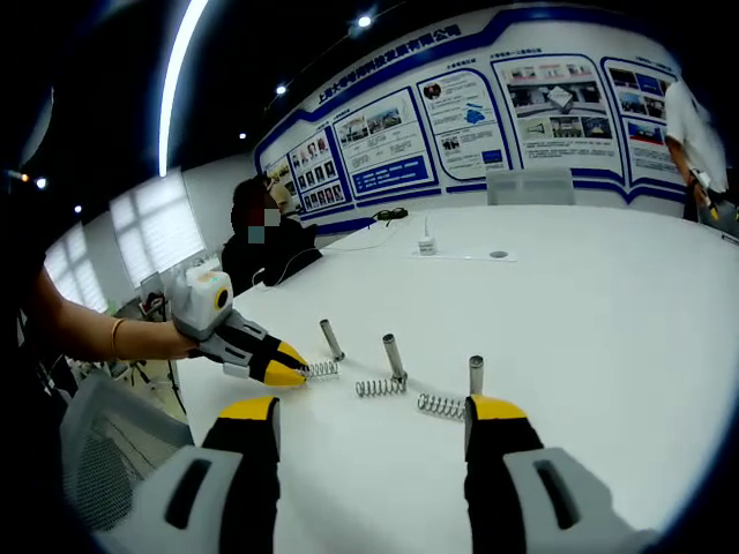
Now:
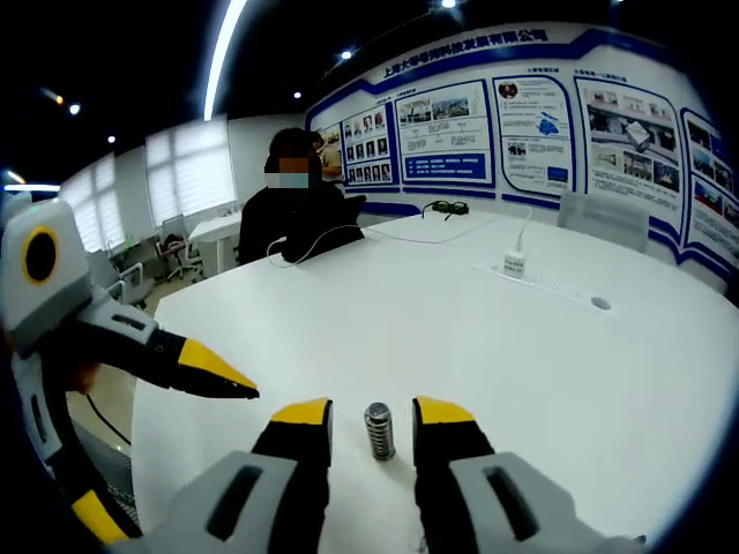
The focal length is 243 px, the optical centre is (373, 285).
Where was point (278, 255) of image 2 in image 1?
[261, 283]
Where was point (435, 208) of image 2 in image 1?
[380, 217]
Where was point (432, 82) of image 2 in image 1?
[363, 99]
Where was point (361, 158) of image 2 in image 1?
[313, 184]
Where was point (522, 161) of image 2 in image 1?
[457, 153]
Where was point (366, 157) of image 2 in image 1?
[317, 182]
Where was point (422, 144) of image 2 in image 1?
[365, 160]
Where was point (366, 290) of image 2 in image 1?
[326, 289]
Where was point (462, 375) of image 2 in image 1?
[382, 315]
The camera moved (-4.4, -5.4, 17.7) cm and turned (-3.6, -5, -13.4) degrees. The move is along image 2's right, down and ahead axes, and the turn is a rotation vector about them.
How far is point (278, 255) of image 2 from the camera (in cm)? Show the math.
Same point in image 1: (261, 283)
Lens distortion: too large to triangulate
Depth ≈ 61.3 cm
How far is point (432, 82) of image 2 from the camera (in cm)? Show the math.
Same point in image 1: (363, 99)
Lens distortion: too large to triangulate
Depth ≈ 180.7 cm
